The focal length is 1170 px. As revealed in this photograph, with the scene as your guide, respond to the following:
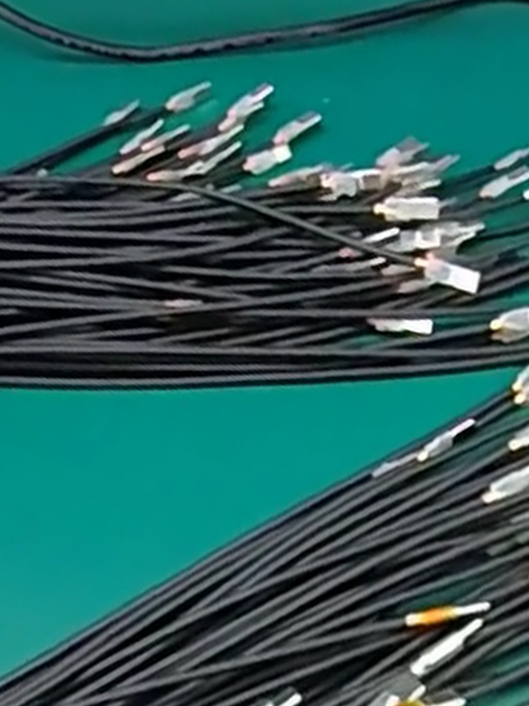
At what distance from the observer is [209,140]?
520mm

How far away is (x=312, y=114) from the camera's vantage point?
0.53 meters

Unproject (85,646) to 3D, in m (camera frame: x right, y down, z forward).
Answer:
(-0.055, 0.090, 0.370)

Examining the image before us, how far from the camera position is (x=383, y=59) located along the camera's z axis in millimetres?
550

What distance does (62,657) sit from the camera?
368mm

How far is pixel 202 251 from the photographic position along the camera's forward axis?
1.501 feet

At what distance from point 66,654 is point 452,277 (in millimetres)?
190

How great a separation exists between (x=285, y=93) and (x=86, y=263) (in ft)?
0.45

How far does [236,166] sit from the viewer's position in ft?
1.68

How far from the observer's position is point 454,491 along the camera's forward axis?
0.39 meters

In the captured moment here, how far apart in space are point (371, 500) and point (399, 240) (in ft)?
0.37

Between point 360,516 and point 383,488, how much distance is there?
0.044 ft

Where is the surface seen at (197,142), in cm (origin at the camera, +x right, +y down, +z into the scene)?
(-3.0, -9.4, 51.9)

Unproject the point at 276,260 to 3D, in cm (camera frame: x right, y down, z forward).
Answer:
(0.5, -3.6, 45.6)

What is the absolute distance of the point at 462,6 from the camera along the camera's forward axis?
56.7 centimetres

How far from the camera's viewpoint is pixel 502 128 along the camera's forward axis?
1.719 ft
